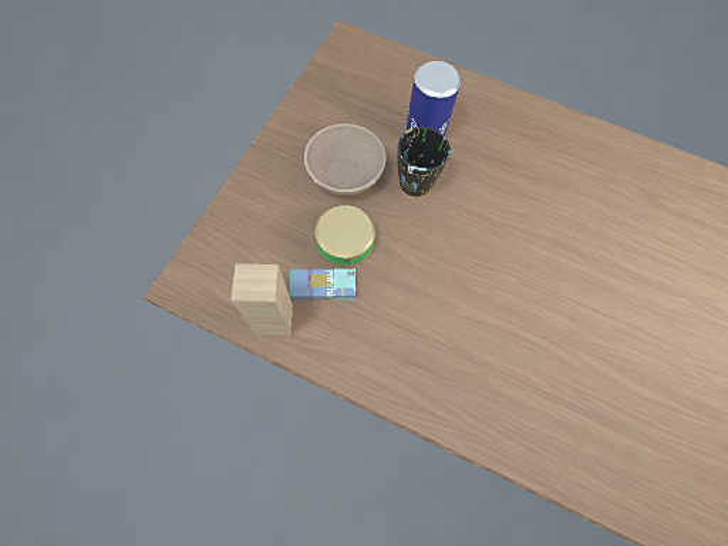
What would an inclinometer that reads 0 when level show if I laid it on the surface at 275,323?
90 degrees
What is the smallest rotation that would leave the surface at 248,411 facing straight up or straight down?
0 degrees
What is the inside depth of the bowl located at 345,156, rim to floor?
1.7 in
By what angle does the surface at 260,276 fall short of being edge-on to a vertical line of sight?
90 degrees
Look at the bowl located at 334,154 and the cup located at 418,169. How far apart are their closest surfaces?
0.7 in
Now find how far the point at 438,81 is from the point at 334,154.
7.5 in
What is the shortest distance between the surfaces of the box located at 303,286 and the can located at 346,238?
0.4 in
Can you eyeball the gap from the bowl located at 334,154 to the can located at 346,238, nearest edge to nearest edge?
0.6 in
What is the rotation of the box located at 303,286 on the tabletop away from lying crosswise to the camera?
2 degrees
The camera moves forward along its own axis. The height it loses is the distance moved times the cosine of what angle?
22 degrees
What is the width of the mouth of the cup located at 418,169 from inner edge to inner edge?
2.7 in
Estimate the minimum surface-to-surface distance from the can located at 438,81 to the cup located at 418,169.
1.1 in
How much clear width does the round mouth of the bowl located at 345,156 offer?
4.4 in
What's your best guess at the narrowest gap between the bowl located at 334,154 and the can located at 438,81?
2.4 in
